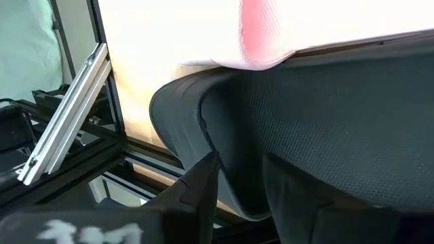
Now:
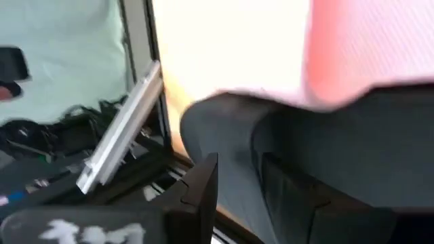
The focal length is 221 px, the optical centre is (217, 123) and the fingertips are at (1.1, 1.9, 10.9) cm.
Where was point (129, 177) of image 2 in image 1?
[78, 165]
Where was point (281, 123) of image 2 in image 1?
[231, 94]
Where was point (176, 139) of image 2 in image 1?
[130, 123]
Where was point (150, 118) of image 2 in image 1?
[96, 106]
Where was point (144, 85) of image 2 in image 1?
[88, 68]
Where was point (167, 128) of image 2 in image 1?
[119, 113]
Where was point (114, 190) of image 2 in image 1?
[61, 179]
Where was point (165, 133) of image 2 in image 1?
[116, 119]
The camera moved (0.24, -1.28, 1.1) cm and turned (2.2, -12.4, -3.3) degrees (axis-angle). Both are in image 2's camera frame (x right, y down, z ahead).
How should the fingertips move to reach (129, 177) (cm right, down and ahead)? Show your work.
In image 1: (78, 165)
Lens distortion: small
Without the rotation = (78, 165) rotated by (-2.2, 12.4, 3.3) degrees = (135, 163)
Parallax in y = 163 - 177 = -14 px
Pixels from centre = 163 - 123 = 40 px
Depth = (focal length * move down - pixels from centre * move ahead) / parallax = (221 * (-1.28) - 40 * 1.1) / (-14) = (-282.88 - 44) / (-14) = -326.88 / (-14) = 23.3 cm
Right of the camera: about -9.5 cm
Down from the camera: about 5.8 cm
Offset = (right, down, depth) - fingertips = (-9.5, 5.8, 23.3) - (1.1, 1.9, 10.9) = (-10.6, 3.9, 12.4) cm
Would closing now pinch that exact spot? no
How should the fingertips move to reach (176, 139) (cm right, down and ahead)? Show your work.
In image 1: (130, 123)
Lens distortion: small
Without the rotation = (130, 123) rotated by (-2.2, 12.4, 3.3) degrees = (182, 128)
Parallax in y = 128 - 139 = -11 px
Pixels from centre = 128 - 123 = 5 px
Depth = (focal length * move down - pixels from centre * move ahead) / parallax = (221 * (-1.28) - 5 * 1.1) / (-11) = (-282.88 - 5.5) / (-11) = -288.38 / (-11) = 26.2 cm
Right of the camera = (x - centre x) * depth / focal length = (176 - 217) * 26.2 / 221 = -4.9 cm
Down from the camera = (y - centre y) * depth / focal length = (139 - 123) * 26.2 / 221 = 1.9 cm
Offset = (right, down, depth) - fingertips = (-4.9, 1.9, 26.2) - (1.1, 1.9, 10.9) = (-6.0, 0.0, 15.3) cm
Would closing now pinch that exact spot? no
